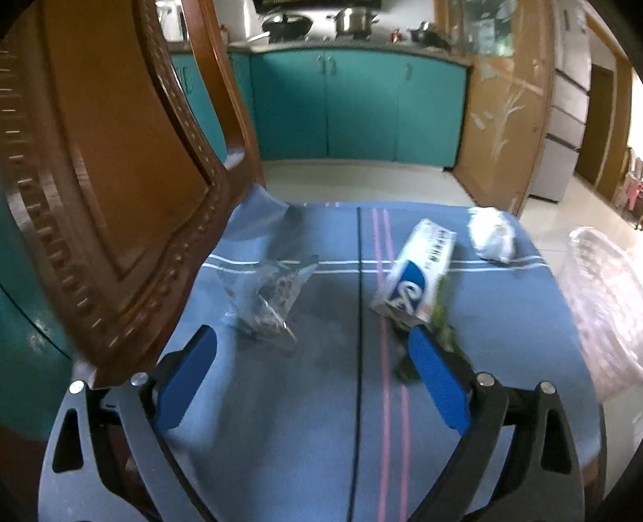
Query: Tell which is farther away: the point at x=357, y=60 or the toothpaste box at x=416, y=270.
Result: The point at x=357, y=60
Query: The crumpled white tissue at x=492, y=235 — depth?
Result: 23.4 cm
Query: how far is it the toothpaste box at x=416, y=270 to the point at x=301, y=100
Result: 137.4 cm
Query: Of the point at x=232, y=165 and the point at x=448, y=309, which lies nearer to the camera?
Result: The point at x=448, y=309
